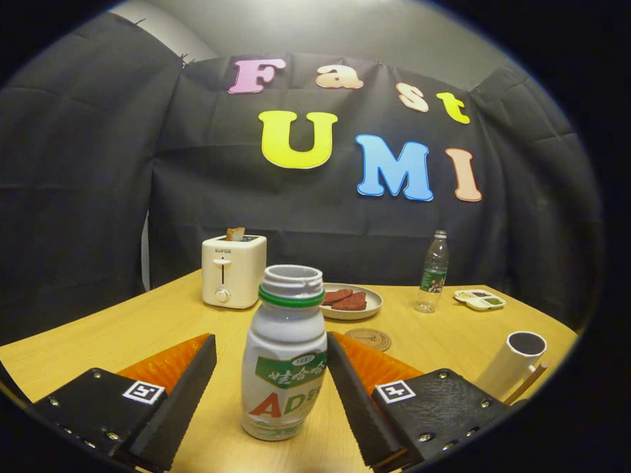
Question: Is the camera more than 80 centimeters away from the round brown coaster near (368,338)?
1) No
2) Yes
Answer: 1)

Question: Give the 3D distance separating the cream toaster near (233,270) and the small white plastic juice bottle near (284,353).
1) 9.0 centimeters
2) 34.3 centimeters
3) 17.6 centimeters
Answer: 2)

Question: What is the direct line distance between the round brown coaster near (368,338) and the spot at pixel (341,202)?
1) 55.6 centimeters
2) 27.8 centimeters
Answer: 1)

Question: Depth check: is the cream toaster near (233,270) in front of the small white plastic juice bottle near (284,353) from the camera's point of view?
1) No
2) Yes
Answer: 1)

Question: Please identify which of the spot at pixel (199,291) and the spot at pixel (341,202) is nearest the camera.
1) the spot at pixel (199,291)
2) the spot at pixel (341,202)
Answer: 1)

